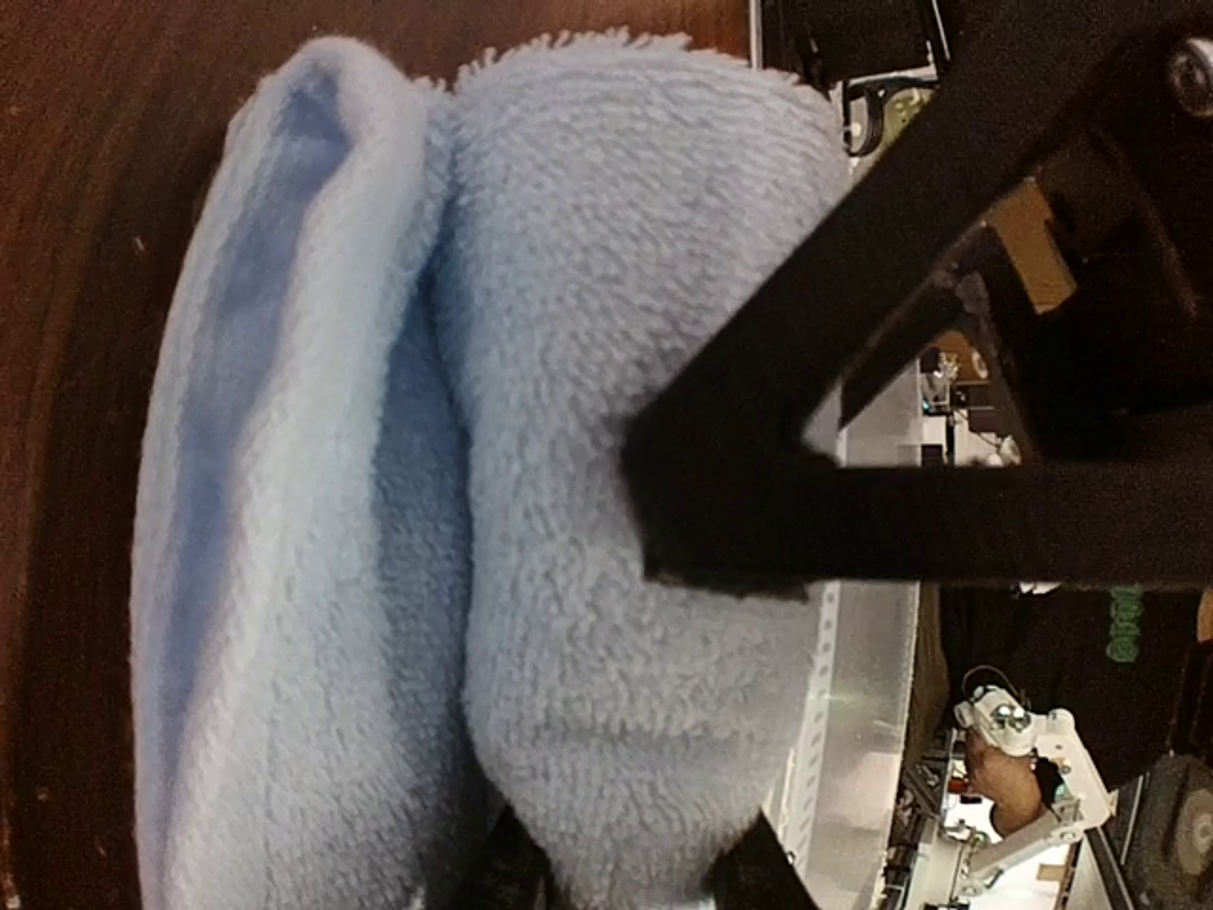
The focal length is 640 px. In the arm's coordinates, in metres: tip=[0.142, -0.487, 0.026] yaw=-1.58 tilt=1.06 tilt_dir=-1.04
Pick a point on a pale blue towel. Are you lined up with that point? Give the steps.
Pale blue towel: pixel (626, 184)
Going straight down, the gripper lands at: (517, 768)
Error right in the picture: about -0.032 m (measured in the arm's xy plane; from this camera angle, the point appears right of the landing spot)
Error up in the picture: about 0.081 m
Picture right, in the arm's axes = (cos(yaw), sin(yaw)) = (cos(-1.58), sin(-1.58)) = (-0.009, -1.000)
Picture up, in the arm's axes = (-sin(yaw), cos(yaw)) = (1.000, -0.009)
Move = error right * picture right + error up * picture up = -0.032 * (-0.009, -1.000) + 0.081 * (1.000, -0.009) = (0.081, 0.031) m
Goal = tip + move = (0.142, -0.487) + (0.081, 0.031) = (0.223, -0.456) m
Length of the move = sqrt(0.081^2 + 0.031^2) = 0.087 m
Lined up (within 0.02 m)? 0.087 >= 0.02, so no
